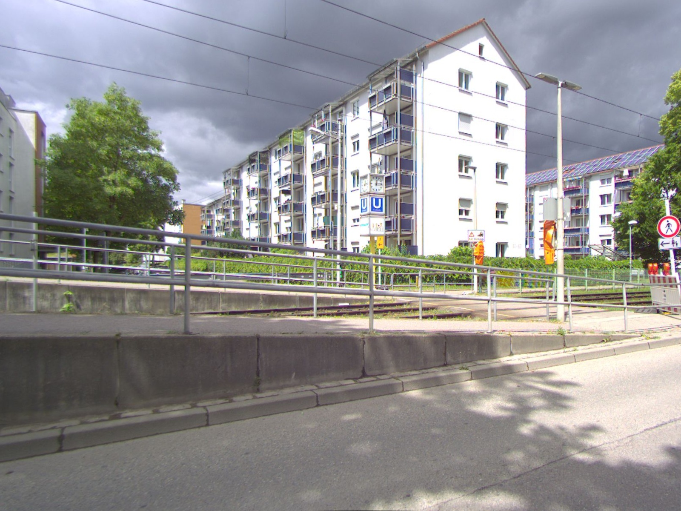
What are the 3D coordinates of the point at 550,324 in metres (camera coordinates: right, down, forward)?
(3.73, 1.18, 7.18)

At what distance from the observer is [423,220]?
2642 cm

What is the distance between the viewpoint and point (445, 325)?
5873 millimetres

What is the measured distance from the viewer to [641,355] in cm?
607

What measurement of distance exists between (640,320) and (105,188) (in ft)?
93.1

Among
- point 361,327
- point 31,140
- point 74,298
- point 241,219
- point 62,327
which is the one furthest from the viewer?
point 241,219

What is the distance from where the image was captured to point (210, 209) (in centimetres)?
7997

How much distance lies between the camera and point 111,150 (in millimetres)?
28764

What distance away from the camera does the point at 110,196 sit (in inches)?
1279

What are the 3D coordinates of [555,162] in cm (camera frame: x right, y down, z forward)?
(478, -199, 901)

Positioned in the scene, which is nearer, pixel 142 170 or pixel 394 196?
pixel 394 196

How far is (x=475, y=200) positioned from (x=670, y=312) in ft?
62.7

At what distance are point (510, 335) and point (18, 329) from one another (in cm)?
554

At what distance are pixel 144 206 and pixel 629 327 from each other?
3031cm

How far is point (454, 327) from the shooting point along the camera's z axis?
600cm

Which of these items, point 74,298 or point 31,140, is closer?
point 74,298

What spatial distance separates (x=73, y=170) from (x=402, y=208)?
2284 centimetres

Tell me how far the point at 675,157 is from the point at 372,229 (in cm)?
3167

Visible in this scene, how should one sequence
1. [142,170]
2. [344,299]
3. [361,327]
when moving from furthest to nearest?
1. [142,170]
2. [344,299]
3. [361,327]

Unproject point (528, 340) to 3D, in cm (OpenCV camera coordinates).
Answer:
(277, 120, 596)

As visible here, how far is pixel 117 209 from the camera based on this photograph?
33242 millimetres

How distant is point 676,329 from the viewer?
299 inches

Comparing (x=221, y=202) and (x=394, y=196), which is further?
(x=221, y=202)
